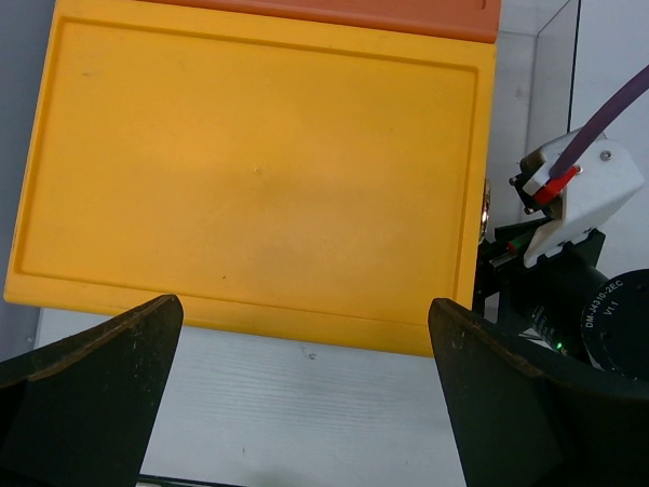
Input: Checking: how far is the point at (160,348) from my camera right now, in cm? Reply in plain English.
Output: Approximately 13.1 centimeters.
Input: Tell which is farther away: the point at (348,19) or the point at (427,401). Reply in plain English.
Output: the point at (427,401)
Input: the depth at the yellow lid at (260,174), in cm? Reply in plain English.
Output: About 21.4 centimeters from the camera.
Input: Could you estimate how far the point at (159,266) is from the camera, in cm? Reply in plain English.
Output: 20.8 centimeters or so.
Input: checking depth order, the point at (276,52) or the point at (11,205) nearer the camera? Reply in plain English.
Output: the point at (276,52)
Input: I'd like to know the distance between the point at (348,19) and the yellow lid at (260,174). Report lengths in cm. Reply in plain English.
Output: They're about 9.2 centimeters apart.
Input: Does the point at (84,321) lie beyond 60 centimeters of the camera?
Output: no
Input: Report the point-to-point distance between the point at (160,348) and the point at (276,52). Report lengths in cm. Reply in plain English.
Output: 16.1 centimeters or so.
